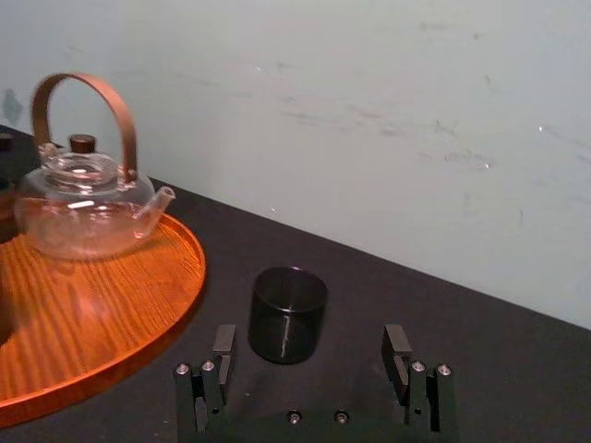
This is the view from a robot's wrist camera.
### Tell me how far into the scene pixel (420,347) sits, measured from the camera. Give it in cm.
35.5

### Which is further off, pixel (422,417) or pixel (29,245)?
pixel (29,245)

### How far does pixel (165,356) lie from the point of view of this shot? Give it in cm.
29.7

